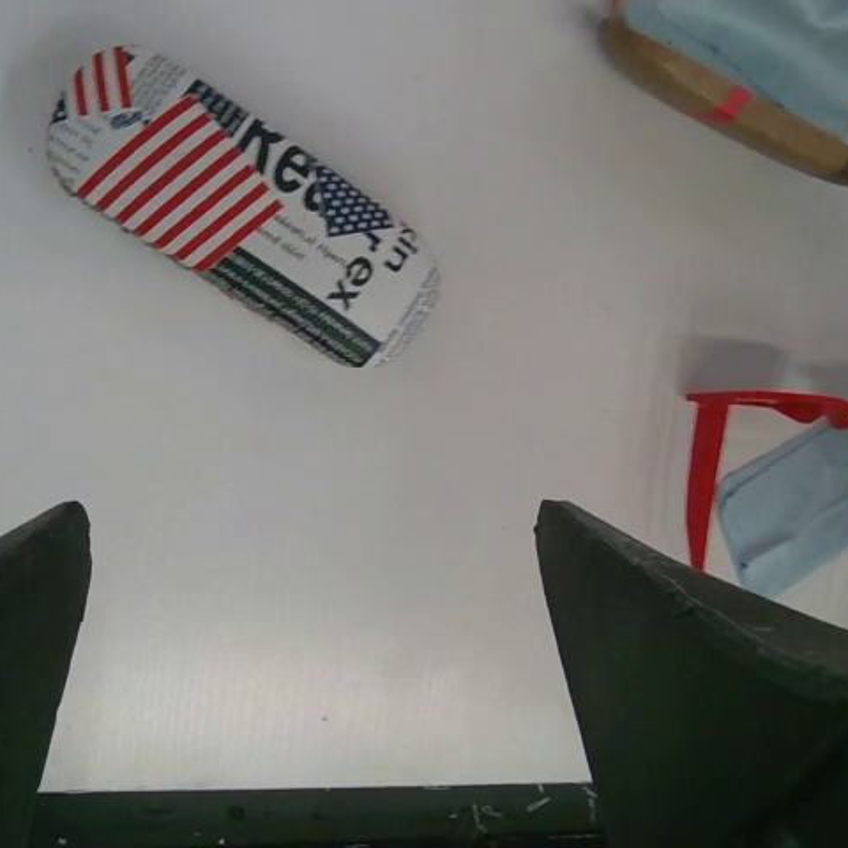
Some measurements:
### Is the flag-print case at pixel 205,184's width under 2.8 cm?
No.

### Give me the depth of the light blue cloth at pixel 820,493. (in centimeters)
39.7

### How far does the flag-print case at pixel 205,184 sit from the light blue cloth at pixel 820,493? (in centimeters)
35.0

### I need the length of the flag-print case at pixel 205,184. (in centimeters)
15.4

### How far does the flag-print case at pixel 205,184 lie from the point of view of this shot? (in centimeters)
27.3

